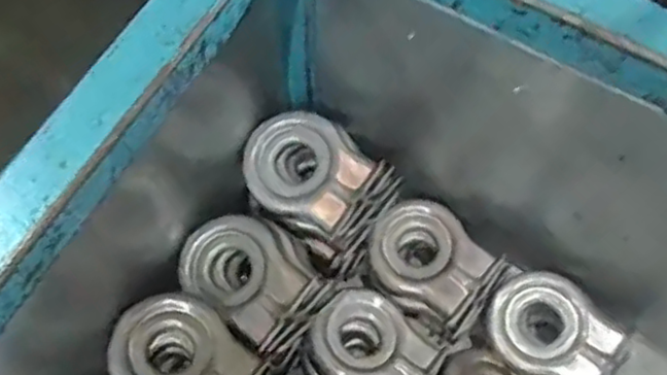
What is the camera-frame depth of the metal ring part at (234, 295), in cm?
64.8
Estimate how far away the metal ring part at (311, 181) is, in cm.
67.9
